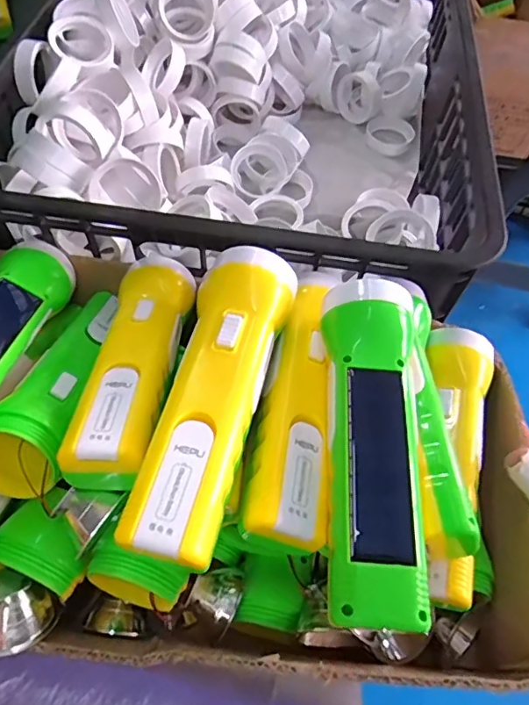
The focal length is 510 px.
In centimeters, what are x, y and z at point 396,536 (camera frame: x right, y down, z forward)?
(5.8, 8.0, 22.9)

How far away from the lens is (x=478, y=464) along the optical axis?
311mm

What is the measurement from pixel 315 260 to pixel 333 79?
0.334 meters

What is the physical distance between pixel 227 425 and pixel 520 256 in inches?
58.42

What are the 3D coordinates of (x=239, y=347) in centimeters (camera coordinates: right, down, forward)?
(-1.3, -0.3, 26.4)

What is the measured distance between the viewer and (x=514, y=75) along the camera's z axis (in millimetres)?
786

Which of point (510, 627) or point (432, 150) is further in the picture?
point (432, 150)

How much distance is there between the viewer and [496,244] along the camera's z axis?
0.328 m

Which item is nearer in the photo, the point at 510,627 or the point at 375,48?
the point at 510,627

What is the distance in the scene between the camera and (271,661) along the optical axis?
0.256 metres

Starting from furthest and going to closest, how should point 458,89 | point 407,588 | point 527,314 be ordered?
point 527,314
point 458,89
point 407,588

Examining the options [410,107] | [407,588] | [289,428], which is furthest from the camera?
[410,107]

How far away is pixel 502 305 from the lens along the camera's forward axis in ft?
4.534

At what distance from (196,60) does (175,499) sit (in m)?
0.449

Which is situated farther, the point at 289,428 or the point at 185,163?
the point at 185,163

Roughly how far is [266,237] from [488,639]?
0.281 metres

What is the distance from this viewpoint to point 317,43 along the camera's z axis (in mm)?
538

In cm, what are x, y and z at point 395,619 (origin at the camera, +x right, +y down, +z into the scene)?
(5.3, 10.7, 21.2)

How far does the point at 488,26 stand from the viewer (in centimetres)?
76.7

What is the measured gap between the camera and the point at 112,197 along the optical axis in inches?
15.48

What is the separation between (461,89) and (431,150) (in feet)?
0.245

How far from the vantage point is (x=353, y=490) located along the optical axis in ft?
0.776

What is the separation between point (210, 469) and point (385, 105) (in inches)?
19.28
